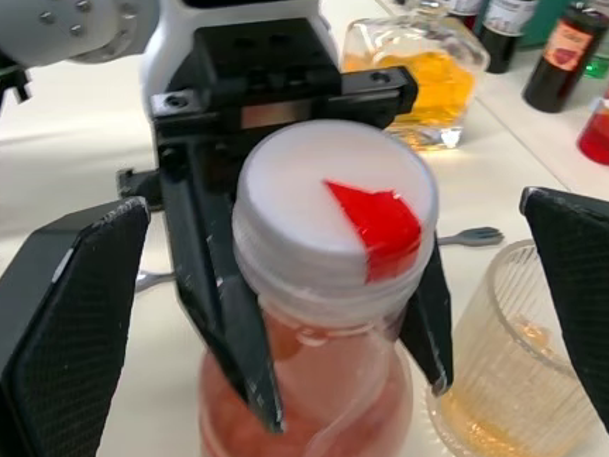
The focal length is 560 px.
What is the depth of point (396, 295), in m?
0.098
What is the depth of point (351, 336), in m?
0.102
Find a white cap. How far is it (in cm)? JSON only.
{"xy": [303, 257], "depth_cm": 8.8}
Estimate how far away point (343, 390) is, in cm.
11.6
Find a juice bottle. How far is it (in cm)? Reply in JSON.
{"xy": [334, 212], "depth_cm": 9.4}
